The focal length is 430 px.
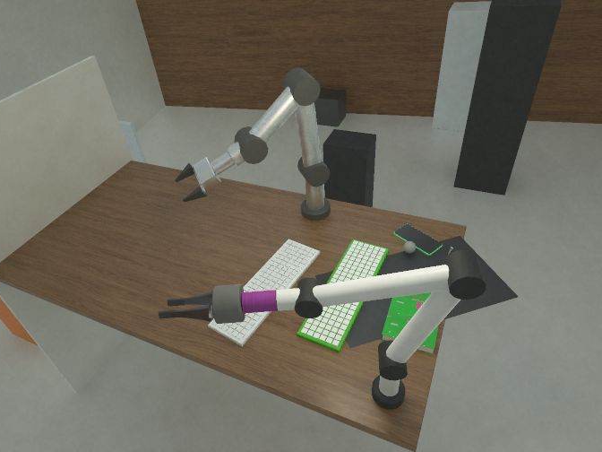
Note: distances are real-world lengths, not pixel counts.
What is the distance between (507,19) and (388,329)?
2.04 metres

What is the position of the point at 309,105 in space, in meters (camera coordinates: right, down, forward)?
(0.026, -0.375, 1.329)

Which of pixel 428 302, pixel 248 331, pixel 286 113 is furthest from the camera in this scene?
pixel 286 113

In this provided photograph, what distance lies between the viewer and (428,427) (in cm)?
185.7

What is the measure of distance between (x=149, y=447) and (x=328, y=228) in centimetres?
126.4

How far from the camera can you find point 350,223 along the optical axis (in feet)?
5.19

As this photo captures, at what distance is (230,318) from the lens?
898mm

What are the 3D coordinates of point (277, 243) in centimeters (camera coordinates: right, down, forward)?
(-8.5, 6.2, 152.4)

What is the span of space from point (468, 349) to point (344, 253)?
42.81 inches

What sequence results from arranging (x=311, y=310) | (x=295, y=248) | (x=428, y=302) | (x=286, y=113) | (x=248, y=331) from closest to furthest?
1. (x=428, y=302)
2. (x=311, y=310)
3. (x=248, y=331)
4. (x=286, y=113)
5. (x=295, y=248)

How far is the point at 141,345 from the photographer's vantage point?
2246mm

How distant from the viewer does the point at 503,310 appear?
2.30m

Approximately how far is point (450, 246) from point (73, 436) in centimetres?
183.3

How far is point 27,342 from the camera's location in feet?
7.56

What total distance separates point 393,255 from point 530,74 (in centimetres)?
173.9

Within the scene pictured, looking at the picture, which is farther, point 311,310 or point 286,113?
point 286,113

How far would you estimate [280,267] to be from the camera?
1.41m

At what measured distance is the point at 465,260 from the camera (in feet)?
2.52

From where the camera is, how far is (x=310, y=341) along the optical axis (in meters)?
1.20

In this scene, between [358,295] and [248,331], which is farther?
[248,331]

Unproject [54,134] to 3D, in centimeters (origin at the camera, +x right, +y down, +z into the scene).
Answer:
(-98.4, -36.3, 164.0)

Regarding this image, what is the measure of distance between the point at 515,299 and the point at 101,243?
207.4 cm
